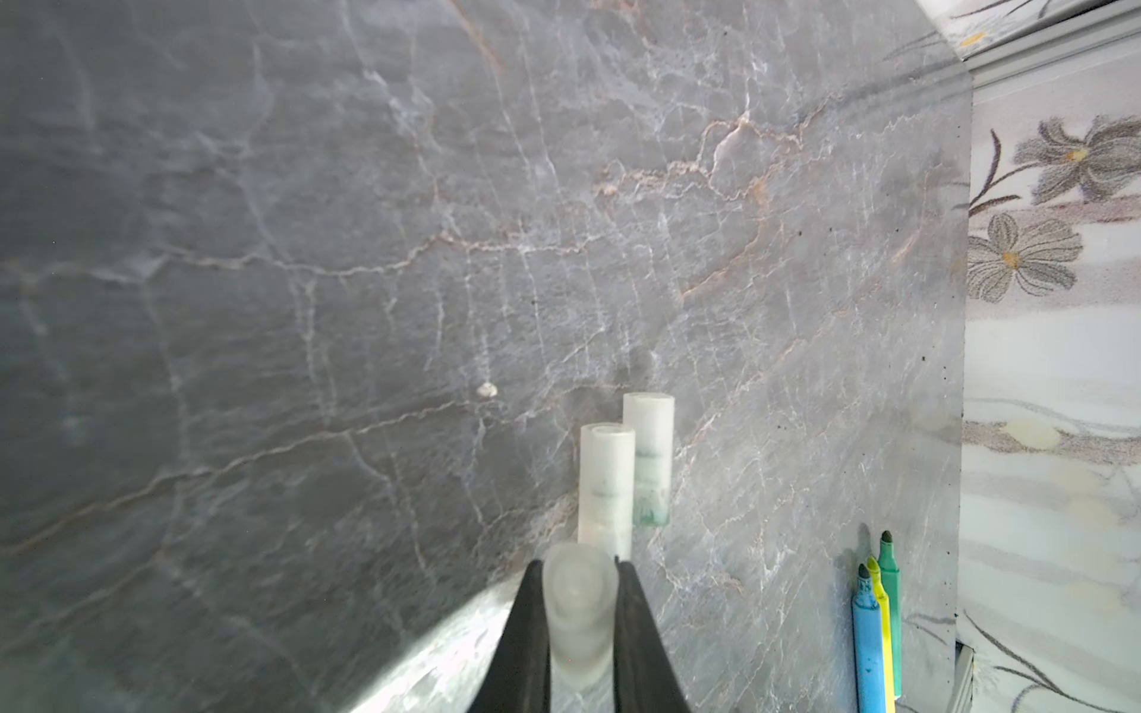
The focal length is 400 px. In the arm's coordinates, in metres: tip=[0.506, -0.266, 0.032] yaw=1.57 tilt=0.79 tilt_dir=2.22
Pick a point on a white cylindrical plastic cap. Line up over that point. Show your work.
White cylindrical plastic cap: at (608, 439)
Going straight down, the gripper lands at: (538, 552)
Offset right in the picture ≈ 0.016 m
Offset up in the picture ≈ 0.028 m
Picture right, in the arm's axes = (cos(yaw), sin(yaw)) = (cos(1.57), sin(1.57)) = (0.001, 1.000)
Picture up, in the arm's axes = (-sin(yaw), cos(yaw)) = (-1.000, 0.001)
Move = offset right · picture right + offset up · picture up = 0.016 · (0.001, 1.000) + 0.028 · (-1.000, 0.001) = (-0.028, 0.016) m
Goal = tip + move = (0.506, -0.266) + (-0.028, 0.016) = (0.478, -0.250) m
Length of the move = √((-0.028)² + 0.016²) = 0.032 m
Already lined up (within 0.02 m)? 0.032 ≥ 0.02, so no
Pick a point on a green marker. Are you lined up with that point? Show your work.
Green marker: at (889, 568)
Going straight down, the gripper lands at: (538, 552)
Offset right in the picture ≈ 0.283 m
Offset up in the picture ≈ -0.095 m
Picture right, in the arm's axes = (cos(yaw), sin(yaw)) = (cos(1.57), sin(1.57)) = (0.001, 1.000)
Picture up, in the arm's axes = (-sin(yaw), cos(yaw)) = (-1.000, 0.001)
Move = offset right · picture right + offset up · picture up = 0.283 · (0.001, 1.000) + (-0.095) · (-1.000, 0.001) = (0.095, 0.283) m
Goal = tip + move = (0.506, -0.266) + (0.095, 0.283) = (0.601, 0.017) m
Length of the move = √(0.095² + 0.283²) = 0.299 m
Lined up (within 0.02 m)? 0.299 ≥ 0.02, so no
